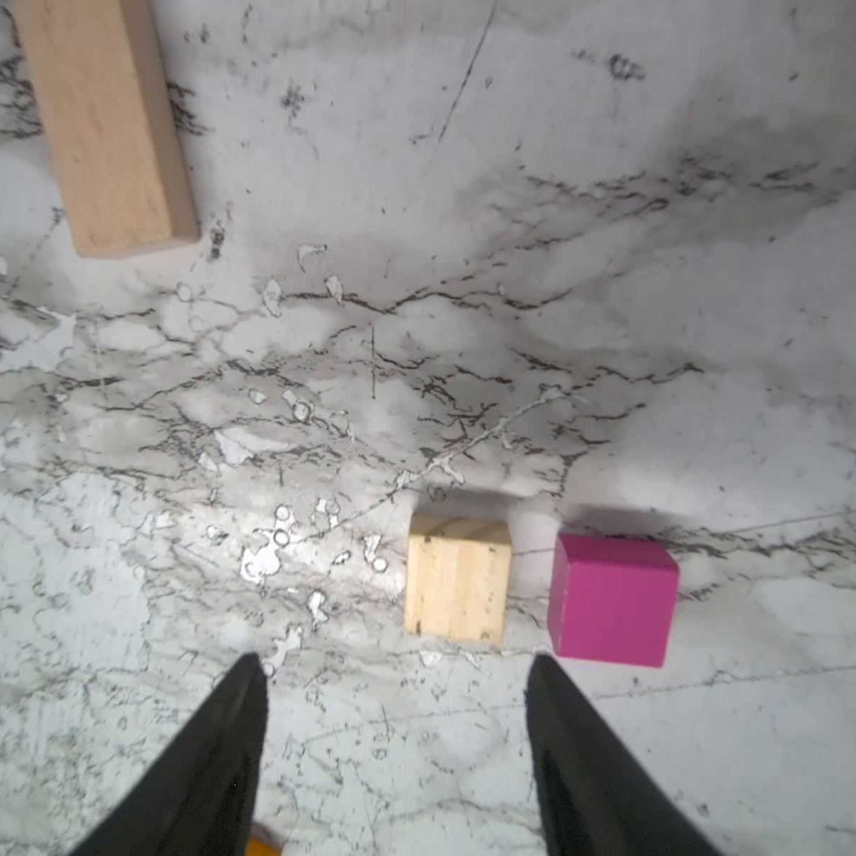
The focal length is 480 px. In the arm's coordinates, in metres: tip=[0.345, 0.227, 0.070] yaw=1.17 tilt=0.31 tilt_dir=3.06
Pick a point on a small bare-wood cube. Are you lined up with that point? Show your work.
Small bare-wood cube: pixel (459, 551)
Going straight down, the gripper lands at: (409, 573)
Gap right in the picture ~ 0.014 m
Gap up in the picture ~ 0.007 m
Picture right, in the arm's axes = (cos(yaw), sin(yaw)) = (cos(1.17), sin(1.17)) = (0.390, 0.921)
Picture up, in the arm's axes = (-sin(yaw), cos(yaw)) = (-0.921, 0.390)
Move = gap right * picture right + gap up * picture up = 0.014 * (0.390, 0.921) + 0.007 * (-0.921, 0.390) = (-0.001, 0.016) m
Target = tip + move = (0.345, 0.227) + (-0.001, 0.016) = (0.344, 0.243) m
Distance to move = sqrt((-0.001)**2 + 0.016**2) = 0.016 m
Lined up (within 0.02 m)? 0.016 < 0.02, so yes
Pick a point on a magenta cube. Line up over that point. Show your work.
Magenta cube: pixel (612, 601)
Going straight down, the gripper lands at: (409, 573)
Gap right in the picture ~ 0.056 m
Gap up in the picture ~ -0.004 m
Picture right, in the arm's axes = (cos(yaw), sin(yaw)) = (cos(1.17), sin(1.17)) = (0.390, 0.921)
Picture up, in the arm's axes = (-sin(yaw), cos(yaw)) = (-0.921, 0.390)
Move = gap right * picture right + gap up * picture up = 0.056 * (0.390, 0.921) + (-0.004) * (-0.921, 0.390) = (0.026, 0.050) m
Target = tip + move = (0.345, 0.227) + (0.026, 0.050) = (0.371, 0.277) m
Distance to move = sqrt(0.026**2 + 0.050**2) = 0.056 m
Lined up to begin with (within 0.02 m)? 0.056 >= 0.02, so no
